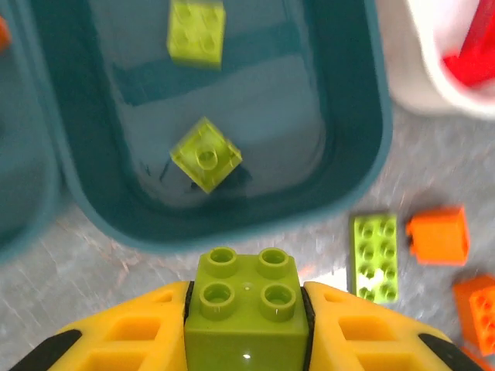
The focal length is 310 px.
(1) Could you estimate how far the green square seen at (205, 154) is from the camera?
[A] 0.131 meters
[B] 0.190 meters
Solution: B
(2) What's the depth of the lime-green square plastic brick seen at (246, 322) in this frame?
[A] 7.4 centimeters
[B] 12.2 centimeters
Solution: A
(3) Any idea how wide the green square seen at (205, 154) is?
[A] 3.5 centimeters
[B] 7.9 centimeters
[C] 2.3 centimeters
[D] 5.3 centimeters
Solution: A
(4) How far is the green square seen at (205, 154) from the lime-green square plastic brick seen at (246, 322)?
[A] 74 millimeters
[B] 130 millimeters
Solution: B
